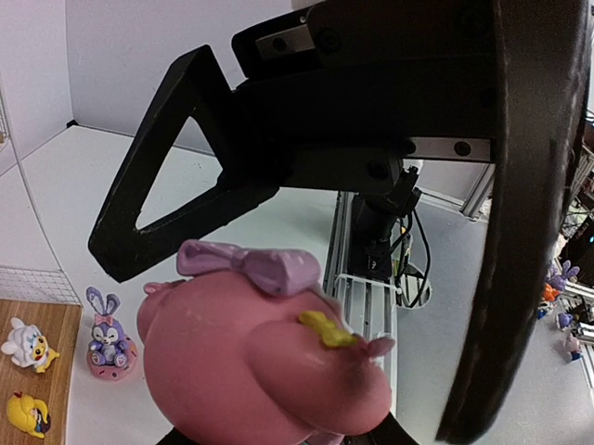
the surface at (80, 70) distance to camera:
63.2 cm
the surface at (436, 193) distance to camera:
66.3 cm
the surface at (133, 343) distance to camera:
31.0 cm
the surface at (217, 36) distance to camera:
54.6 cm
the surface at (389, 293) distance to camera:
44.4 cm
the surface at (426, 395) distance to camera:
32.5 cm
